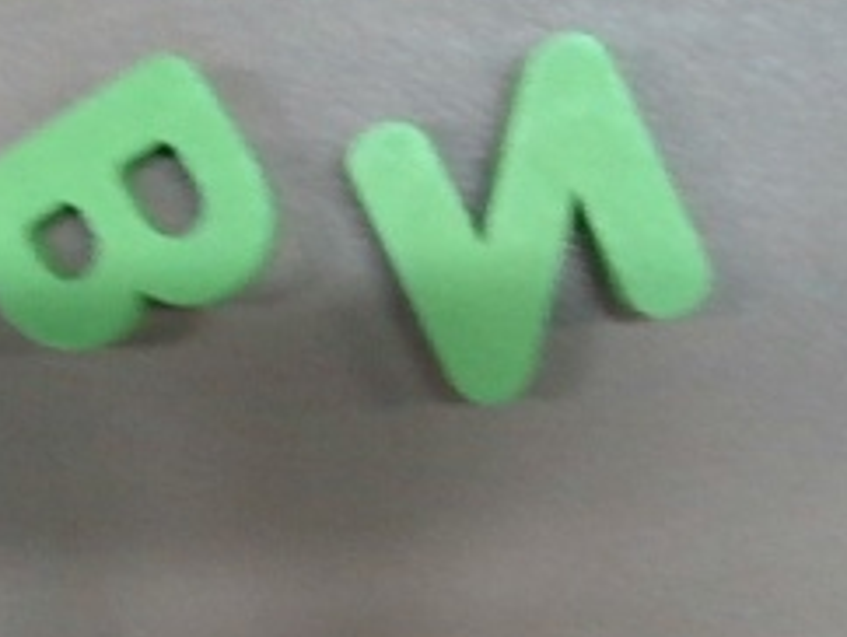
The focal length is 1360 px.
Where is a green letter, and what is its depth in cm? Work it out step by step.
Pixel: (579, 152)
Opposite edges: (403, 283), (660, 155)
Span in pixels = √((660 − 403)² + (283 − 155)²) = 287 px
True span ≈ 2.9 cm
Depth = focal length × true span ÷ span in pixels = 1360 × 2.9 ÷ 287 = 13.7 cm
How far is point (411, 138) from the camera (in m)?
0.139
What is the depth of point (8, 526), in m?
0.151
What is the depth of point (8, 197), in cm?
14.0
